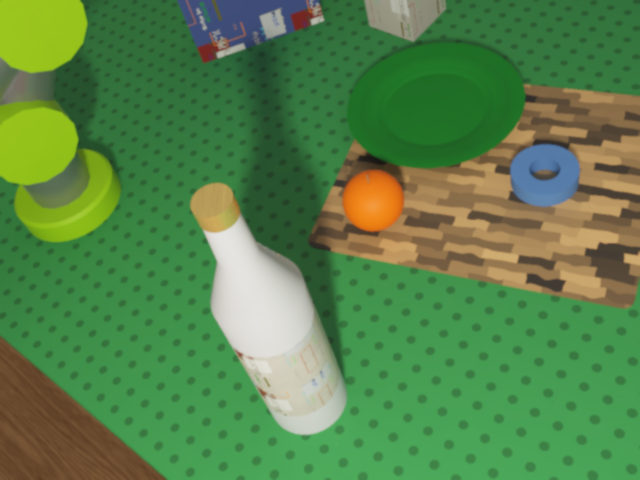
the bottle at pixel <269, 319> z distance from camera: 60.8 centimeters
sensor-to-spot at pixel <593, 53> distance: 97.7 centimeters
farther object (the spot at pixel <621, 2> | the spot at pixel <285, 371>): the spot at pixel <621, 2>
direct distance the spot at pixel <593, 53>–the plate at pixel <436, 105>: 20.1 centimeters
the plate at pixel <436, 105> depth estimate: 97.2 centimeters
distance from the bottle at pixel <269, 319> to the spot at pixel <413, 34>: 57.1 centimeters
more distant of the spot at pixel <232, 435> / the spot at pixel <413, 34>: the spot at pixel <413, 34>
